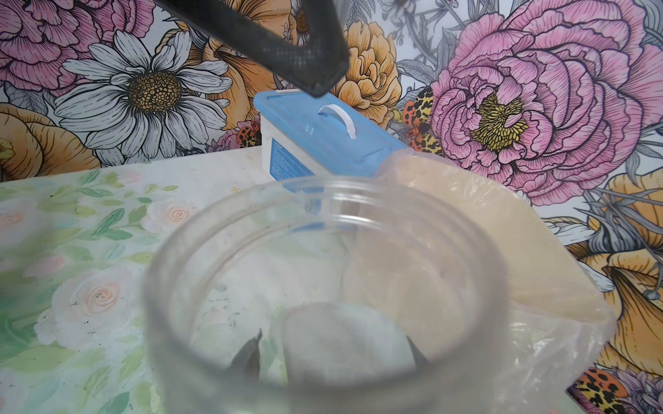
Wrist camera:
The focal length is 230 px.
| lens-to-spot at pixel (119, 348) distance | 304 millimetres. |
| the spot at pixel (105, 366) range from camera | 290 millimetres. |
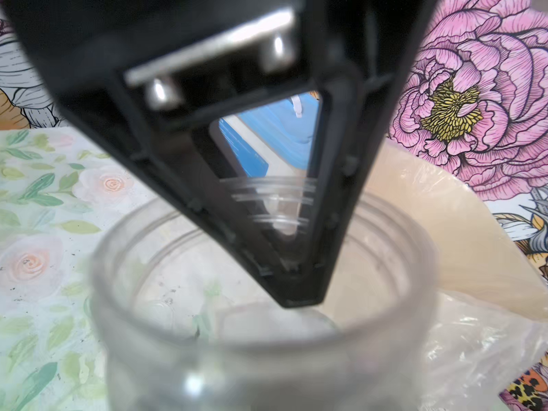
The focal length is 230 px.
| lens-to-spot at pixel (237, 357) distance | 129 millimetres. |
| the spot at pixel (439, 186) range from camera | 347 millimetres. |
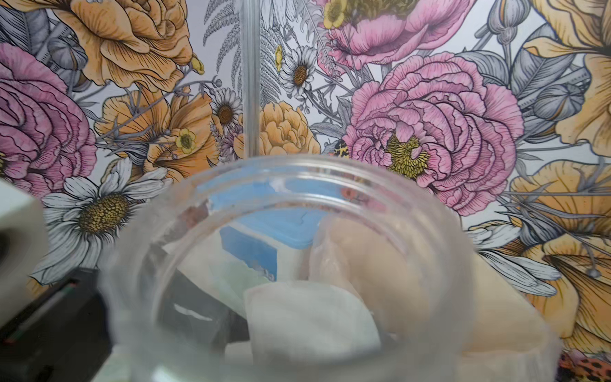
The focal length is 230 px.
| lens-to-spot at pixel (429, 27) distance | 442 millimetres. |
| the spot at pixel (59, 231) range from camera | 437 millimetres. |
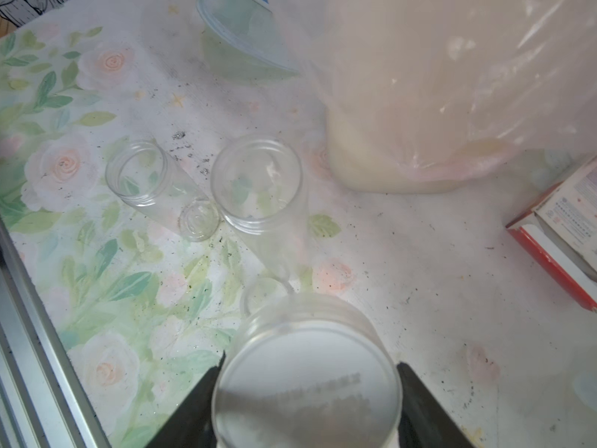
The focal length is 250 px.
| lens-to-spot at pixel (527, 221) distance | 258 millimetres. |
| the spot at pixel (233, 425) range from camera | 75 millimetres. |
